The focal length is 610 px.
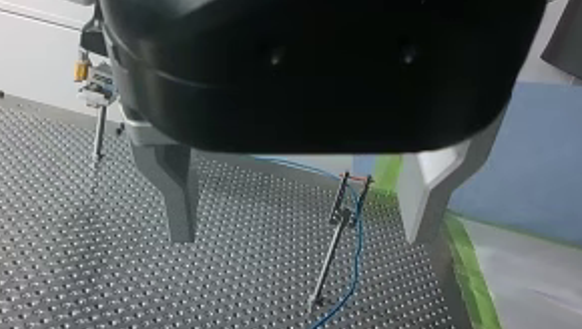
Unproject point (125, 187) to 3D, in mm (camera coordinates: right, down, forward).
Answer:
(-233, 32, 846)

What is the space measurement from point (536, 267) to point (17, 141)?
81.7 centimetres

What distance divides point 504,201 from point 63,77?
1.05 meters

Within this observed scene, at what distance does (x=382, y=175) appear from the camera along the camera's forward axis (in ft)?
3.63

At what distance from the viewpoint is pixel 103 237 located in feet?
2.34

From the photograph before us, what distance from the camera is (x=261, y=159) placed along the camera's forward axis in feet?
3.53

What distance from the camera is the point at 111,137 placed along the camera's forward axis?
98.8 cm

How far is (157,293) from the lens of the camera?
64.1 cm

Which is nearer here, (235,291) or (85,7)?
(235,291)

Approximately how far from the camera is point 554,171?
1.31 metres

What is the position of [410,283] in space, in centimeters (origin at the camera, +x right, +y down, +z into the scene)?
(15.8, 15.9, 81.2)

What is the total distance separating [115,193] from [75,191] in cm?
5.3

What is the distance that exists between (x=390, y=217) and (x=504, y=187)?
400mm

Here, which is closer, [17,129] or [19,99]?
[17,129]

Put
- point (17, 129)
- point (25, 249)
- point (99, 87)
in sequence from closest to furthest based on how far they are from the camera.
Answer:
1. point (25, 249)
2. point (99, 87)
3. point (17, 129)

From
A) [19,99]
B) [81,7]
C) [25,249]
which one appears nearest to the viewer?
[25,249]

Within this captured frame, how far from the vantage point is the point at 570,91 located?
1474 millimetres

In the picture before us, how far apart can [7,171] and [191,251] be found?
281mm

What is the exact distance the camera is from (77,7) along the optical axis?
155.7 cm

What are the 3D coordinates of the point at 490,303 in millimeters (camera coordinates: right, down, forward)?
(266, 187, 822)

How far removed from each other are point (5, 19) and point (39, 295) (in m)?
1.05

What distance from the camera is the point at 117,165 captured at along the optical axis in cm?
90.2

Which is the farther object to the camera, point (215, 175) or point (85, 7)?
point (85, 7)
